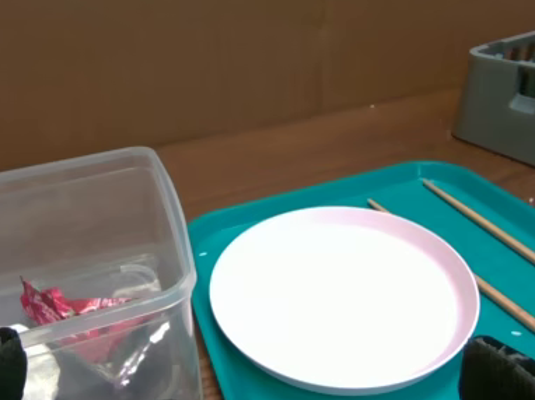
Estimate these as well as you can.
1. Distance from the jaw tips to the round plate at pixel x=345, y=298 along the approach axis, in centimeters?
Moving straight along its axis, the tool tip reaches the level of the round plate at pixel x=345, y=298 after 19.7 cm.
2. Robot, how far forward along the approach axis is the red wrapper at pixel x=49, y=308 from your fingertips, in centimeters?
In the gripper's forward direction, the gap from the tips to the red wrapper at pixel x=49, y=308 measures 19.7 cm.
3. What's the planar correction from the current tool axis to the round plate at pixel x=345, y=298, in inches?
The sideways and vertical offset from the gripper's axis to the round plate at pixel x=345, y=298 is 3.0 in right and 5.7 in down.
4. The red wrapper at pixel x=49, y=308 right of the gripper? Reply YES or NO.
NO
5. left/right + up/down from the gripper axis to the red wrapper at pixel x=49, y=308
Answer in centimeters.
The alignment correction needed for the red wrapper at pixel x=49, y=308 in the end effector's frame is 14.6 cm left and 15.6 cm down.
